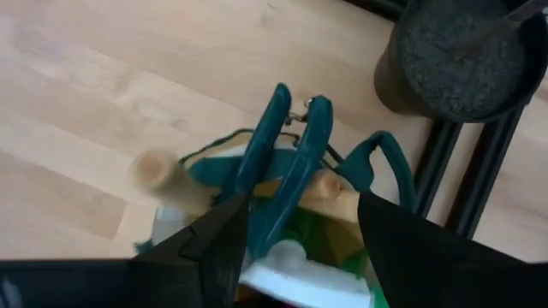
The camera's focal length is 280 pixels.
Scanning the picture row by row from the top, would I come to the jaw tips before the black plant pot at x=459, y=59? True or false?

false

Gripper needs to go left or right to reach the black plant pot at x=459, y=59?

right

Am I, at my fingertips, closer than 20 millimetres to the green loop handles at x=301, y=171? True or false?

false

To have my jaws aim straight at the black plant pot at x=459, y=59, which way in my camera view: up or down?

up

